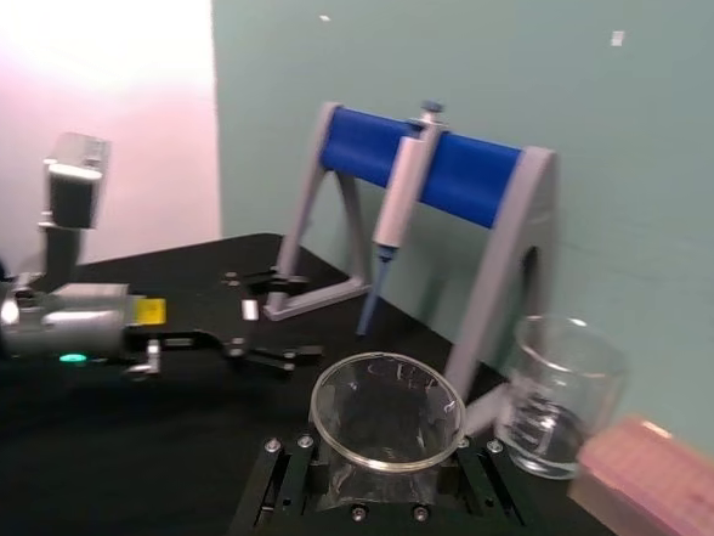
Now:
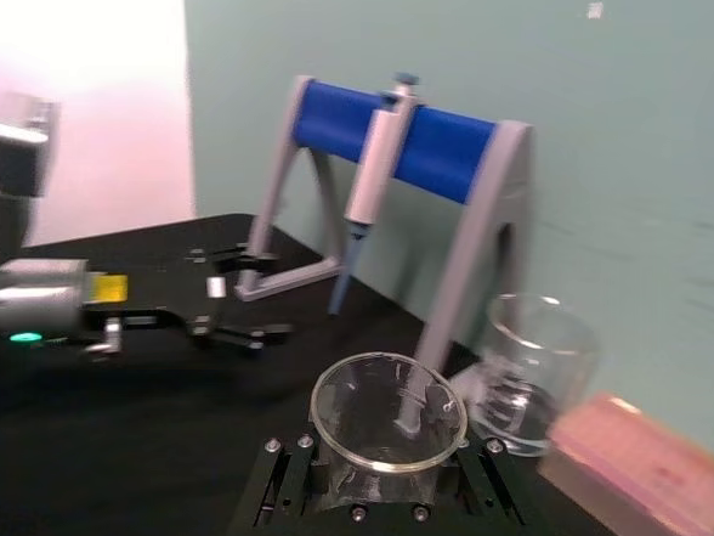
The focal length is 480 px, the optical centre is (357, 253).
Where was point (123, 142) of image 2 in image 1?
[153, 165]
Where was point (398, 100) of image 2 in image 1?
[425, 127]
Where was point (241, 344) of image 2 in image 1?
[274, 365]
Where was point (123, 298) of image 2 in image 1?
[162, 320]
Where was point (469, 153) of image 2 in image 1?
[495, 179]
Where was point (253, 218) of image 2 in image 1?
[281, 239]
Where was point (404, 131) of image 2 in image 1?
[430, 157]
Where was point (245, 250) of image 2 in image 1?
[277, 273]
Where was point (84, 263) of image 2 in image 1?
[126, 287]
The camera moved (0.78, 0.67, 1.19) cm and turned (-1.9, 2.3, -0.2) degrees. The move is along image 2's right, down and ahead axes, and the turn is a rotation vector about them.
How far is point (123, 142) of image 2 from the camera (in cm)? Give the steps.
Match in image 1: (153, 165)
Lens distortion: small
With the camera's turn undone = (153, 165) rotated by (1.9, -2.3, 0.2) degrees = (129, 146)
Parallax in x = 129 − 123 = 6 px, too small to triangulate
Estimated depth ≈ 96.8 cm
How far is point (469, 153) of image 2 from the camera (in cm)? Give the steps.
Match in image 1: (495, 179)
Lens distortion: small
With the camera's turn undone = (495, 179) rotated by (1.9, -2.3, 0.2) degrees = (475, 164)
Parallax in y = 164 − 153 = 11 px
Pixels from centre = 164 − 253 = -89 px
Depth = (focal length × move down − pixels from centre × move ahead) ÷ parallax = (480 × 0.67 − (-89) × 1.19) ÷ 11 = (321.6 − (-105.91)) ÷ 11 = 427.51 ÷ 11 = 38.9 cm
